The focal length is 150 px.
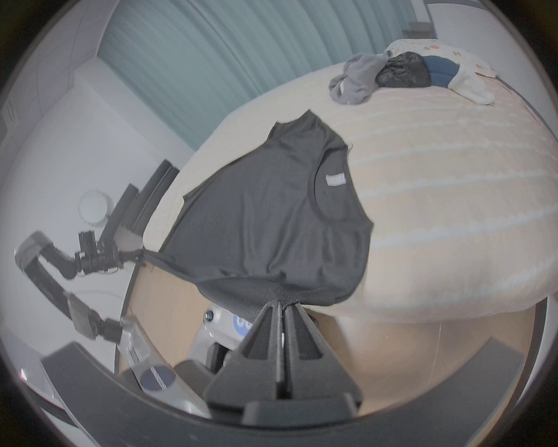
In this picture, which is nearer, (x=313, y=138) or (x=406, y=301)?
(x=406, y=301)

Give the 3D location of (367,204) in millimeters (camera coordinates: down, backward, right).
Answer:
(-27, -194, 126)

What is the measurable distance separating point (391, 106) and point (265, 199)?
0.40 meters

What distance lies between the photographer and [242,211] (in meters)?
0.32

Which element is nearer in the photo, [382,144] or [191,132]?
[382,144]

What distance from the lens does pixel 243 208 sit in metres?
0.33

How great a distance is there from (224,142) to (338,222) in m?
0.80

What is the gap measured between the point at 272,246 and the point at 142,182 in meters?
2.55

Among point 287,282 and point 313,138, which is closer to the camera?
point 287,282

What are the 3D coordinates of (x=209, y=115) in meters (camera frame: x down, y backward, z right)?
(-1.491, -1.687, -0.949)

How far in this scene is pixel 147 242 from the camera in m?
0.64

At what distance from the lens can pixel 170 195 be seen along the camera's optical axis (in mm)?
783

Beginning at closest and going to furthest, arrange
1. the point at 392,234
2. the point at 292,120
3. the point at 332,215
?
1. the point at 392,234
2. the point at 332,215
3. the point at 292,120

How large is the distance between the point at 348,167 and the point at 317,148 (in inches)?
3.81

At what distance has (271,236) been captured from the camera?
0.801 feet

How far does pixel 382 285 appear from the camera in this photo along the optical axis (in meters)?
0.14

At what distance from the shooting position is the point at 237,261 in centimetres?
25.0

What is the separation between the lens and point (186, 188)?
657 mm

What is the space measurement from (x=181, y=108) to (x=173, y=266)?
96.01 inches

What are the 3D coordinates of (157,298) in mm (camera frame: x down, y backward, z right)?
(740, -1154, -1210)

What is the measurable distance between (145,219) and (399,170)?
2.52 meters

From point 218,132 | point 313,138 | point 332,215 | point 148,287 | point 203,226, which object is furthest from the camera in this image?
point 148,287

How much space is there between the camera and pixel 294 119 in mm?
459
